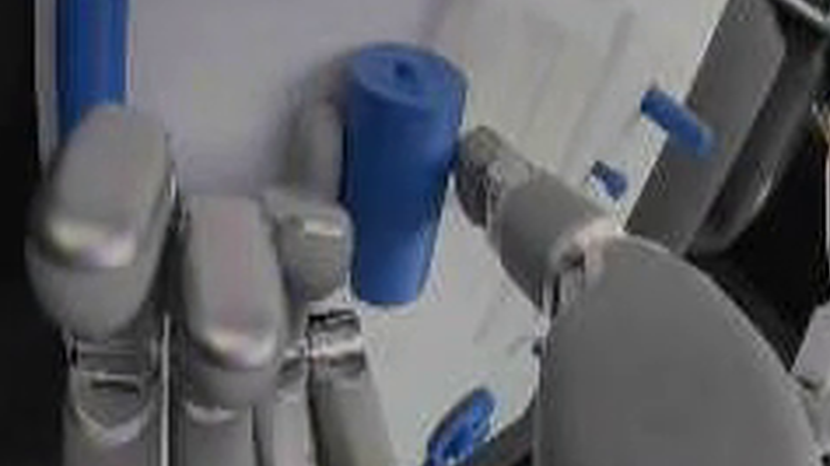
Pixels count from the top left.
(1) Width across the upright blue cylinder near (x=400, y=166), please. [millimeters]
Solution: My estimate is 30 millimeters.
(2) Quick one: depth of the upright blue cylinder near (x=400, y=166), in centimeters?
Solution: Approximately 12.6 centimeters.
